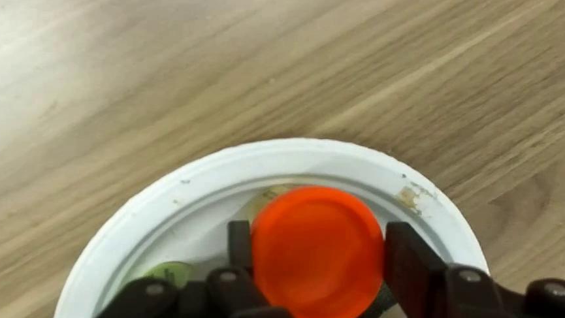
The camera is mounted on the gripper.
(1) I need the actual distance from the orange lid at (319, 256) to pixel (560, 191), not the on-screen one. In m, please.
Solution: 0.16 metres
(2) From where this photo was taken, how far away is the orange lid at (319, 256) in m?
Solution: 0.17 metres
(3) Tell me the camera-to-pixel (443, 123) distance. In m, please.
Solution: 0.24 metres
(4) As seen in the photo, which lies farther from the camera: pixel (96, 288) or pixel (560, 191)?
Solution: pixel (560, 191)
